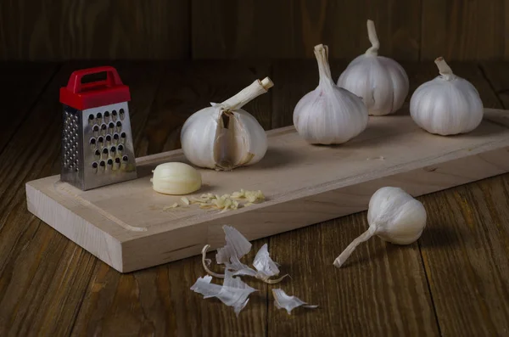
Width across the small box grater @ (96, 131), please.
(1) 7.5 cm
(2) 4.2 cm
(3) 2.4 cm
2
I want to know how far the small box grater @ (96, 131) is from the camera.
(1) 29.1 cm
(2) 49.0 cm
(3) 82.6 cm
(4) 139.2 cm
3
